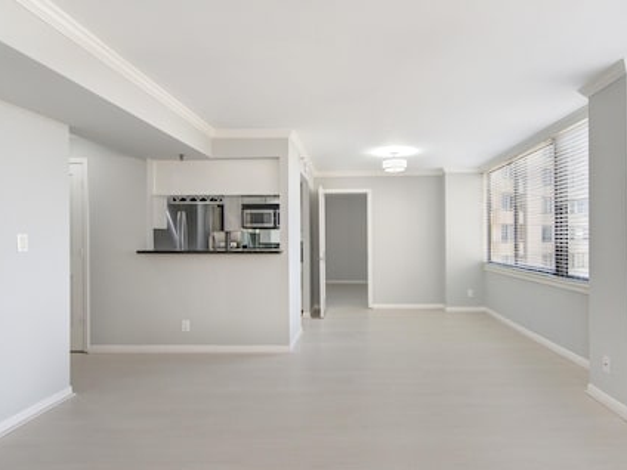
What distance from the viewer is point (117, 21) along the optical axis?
248 cm

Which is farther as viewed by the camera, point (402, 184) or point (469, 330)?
point (402, 184)

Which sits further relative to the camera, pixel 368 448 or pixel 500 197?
pixel 500 197

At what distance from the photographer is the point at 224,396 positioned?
11.9 ft

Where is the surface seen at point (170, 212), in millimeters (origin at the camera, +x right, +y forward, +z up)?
(-1670, 5387, 272)

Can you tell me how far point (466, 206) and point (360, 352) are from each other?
3.70m

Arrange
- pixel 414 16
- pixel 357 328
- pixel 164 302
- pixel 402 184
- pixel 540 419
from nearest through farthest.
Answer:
pixel 414 16 < pixel 540 419 < pixel 164 302 < pixel 357 328 < pixel 402 184

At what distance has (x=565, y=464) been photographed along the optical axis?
7.70 ft

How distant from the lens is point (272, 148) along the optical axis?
503cm

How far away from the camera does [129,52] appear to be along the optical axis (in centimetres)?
290

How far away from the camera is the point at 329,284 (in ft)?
40.1

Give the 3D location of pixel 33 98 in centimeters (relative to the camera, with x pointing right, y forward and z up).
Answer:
(-176, 295, 87)

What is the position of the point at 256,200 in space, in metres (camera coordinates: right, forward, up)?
(-0.68, 5.46, 0.42)

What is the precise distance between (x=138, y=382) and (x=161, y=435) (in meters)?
1.28

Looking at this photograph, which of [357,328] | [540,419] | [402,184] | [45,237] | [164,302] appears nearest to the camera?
[540,419]

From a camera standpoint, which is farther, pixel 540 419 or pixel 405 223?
pixel 405 223

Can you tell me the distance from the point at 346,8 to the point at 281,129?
2.68 m

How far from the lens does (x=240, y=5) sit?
7.46ft

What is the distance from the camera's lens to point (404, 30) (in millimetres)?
2459

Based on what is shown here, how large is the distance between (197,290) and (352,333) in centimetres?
214

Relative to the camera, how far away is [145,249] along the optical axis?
518cm

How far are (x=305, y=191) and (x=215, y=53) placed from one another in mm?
4541

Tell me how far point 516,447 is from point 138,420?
2.52 metres
